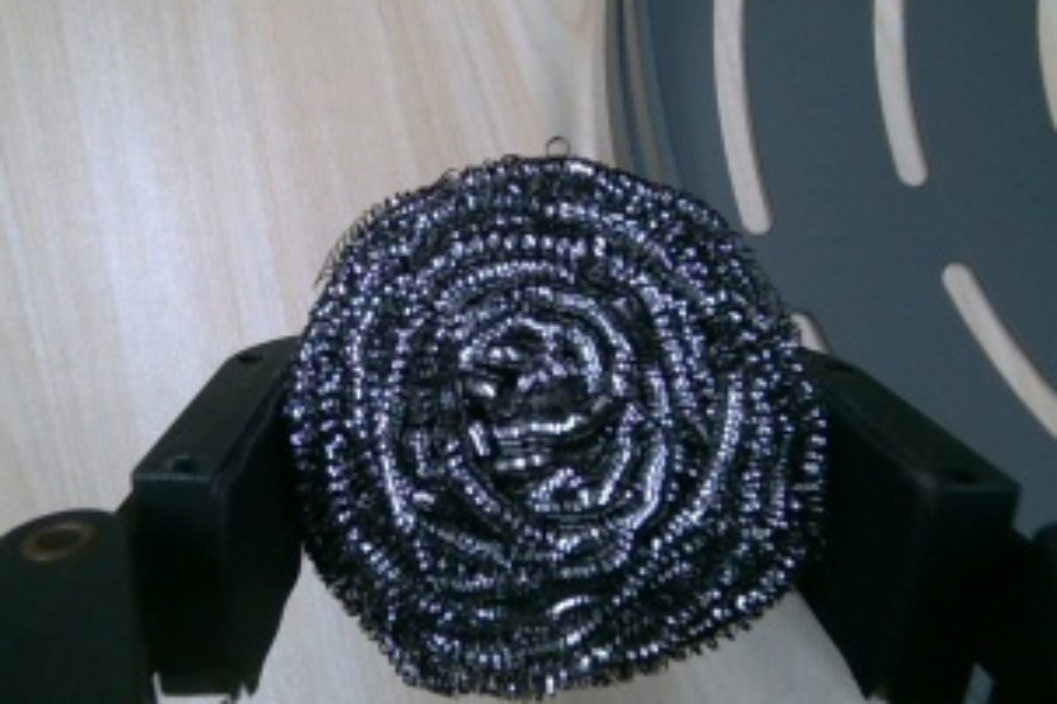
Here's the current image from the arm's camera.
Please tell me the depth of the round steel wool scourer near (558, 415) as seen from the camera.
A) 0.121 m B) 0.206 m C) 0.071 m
C
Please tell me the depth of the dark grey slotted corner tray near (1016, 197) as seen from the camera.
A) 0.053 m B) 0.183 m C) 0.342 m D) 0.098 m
B
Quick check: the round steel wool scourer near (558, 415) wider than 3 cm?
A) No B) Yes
B
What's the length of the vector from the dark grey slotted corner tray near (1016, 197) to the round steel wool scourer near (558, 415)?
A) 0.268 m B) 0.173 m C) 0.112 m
B
